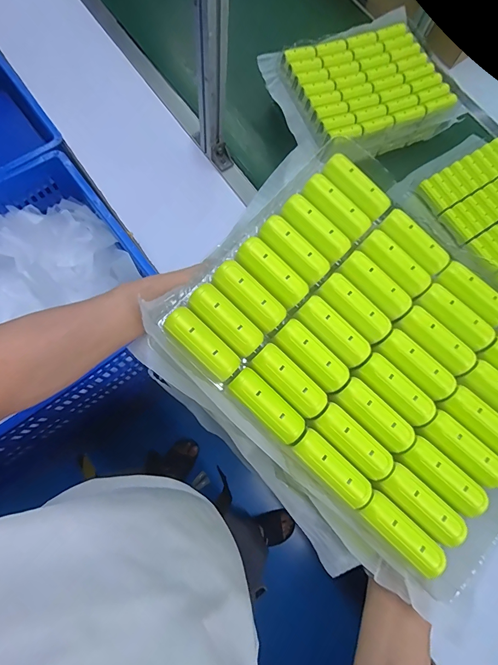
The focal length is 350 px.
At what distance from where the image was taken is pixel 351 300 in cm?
33.3

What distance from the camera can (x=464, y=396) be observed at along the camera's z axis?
1.072 feet

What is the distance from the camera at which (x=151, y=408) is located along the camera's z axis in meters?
1.310

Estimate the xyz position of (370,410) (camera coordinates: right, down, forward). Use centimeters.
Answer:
(11.0, 7.1, 31.9)

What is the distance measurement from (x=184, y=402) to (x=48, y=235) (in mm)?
506

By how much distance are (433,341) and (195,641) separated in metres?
0.318

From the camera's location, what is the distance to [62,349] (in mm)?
342

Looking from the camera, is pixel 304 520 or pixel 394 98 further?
pixel 394 98

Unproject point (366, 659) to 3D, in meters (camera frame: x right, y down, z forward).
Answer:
(0.113, 0.315, 0.341)

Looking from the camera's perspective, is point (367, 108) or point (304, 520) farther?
point (367, 108)

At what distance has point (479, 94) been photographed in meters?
1.005

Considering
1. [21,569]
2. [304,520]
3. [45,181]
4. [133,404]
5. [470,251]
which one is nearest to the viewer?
[21,569]

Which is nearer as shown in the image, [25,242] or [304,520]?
[304,520]

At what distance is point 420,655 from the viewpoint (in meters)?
0.323

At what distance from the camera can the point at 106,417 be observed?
1220 mm

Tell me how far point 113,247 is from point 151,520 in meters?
0.558

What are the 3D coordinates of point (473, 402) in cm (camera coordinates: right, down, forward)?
(20.6, 6.4, 32.4)

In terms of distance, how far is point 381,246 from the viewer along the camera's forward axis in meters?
0.346

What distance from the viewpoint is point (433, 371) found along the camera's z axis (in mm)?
329

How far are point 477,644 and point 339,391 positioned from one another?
63.8 centimetres

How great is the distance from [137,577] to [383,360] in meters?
0.275

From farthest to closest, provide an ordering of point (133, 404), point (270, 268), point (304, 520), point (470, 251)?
1. point (133, 404)
2. point (470, 251)
3. point (304, 520)
4. point (270, 268)

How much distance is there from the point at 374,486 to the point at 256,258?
0.761 ft
